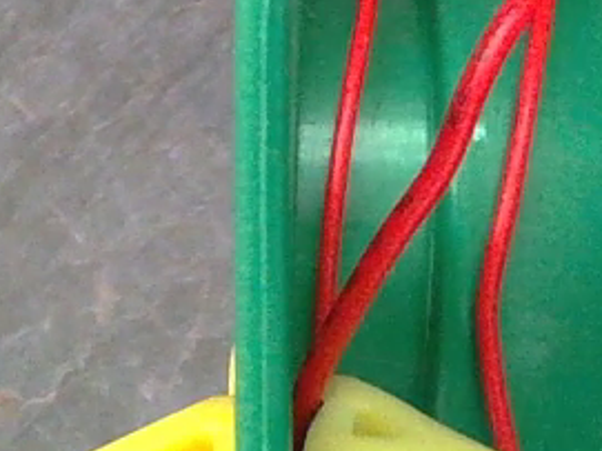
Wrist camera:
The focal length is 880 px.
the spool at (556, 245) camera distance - 0.117 m.
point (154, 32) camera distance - 0.384 m.
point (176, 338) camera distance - 0.384 m.
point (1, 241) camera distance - 0.412 m.
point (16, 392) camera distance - 0.411 m.
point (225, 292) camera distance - 0.376 m.
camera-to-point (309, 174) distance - 0.114 m.
